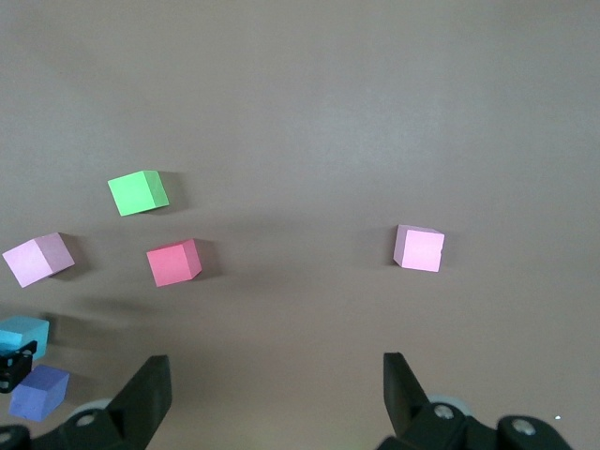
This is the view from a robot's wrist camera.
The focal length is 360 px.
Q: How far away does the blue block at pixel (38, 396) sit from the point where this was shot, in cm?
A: 61.5 centimeters.
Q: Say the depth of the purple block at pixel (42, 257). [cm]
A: 57.2 centimeters.
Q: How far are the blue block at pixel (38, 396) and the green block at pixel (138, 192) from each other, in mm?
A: 399 millimeters.
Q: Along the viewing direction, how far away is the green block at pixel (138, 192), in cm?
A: 56.1 centimeters.
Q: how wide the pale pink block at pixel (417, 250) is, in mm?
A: 70 millimeters.
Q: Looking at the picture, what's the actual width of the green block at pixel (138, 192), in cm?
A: 7.3 centimeters.
